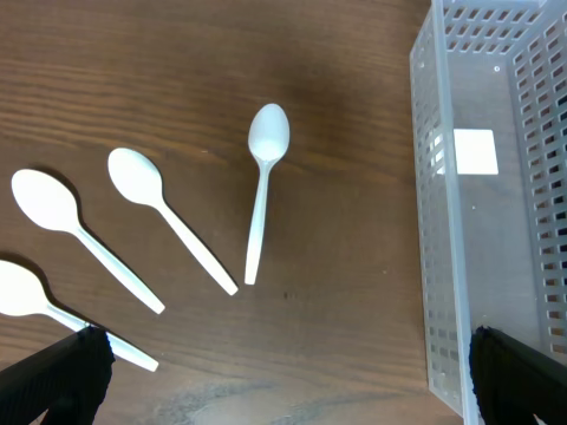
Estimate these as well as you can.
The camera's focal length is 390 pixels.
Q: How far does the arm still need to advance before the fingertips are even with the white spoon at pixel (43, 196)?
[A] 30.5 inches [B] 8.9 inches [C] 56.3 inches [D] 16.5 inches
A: [B]
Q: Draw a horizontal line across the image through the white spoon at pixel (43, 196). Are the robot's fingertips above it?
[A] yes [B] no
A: [B]
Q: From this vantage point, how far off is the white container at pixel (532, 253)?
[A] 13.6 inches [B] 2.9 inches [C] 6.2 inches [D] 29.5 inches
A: [A]
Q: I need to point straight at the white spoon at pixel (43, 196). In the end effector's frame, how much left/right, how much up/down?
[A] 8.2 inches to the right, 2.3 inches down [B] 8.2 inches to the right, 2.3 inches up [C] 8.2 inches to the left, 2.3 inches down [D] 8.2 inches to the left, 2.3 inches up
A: [C]
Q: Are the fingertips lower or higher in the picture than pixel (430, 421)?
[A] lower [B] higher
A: [B]
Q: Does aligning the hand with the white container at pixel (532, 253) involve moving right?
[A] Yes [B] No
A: [A]
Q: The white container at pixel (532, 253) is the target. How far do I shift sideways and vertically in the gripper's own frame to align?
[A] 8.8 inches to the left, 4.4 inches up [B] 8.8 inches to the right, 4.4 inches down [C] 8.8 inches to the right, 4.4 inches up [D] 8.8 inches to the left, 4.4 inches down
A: [B]
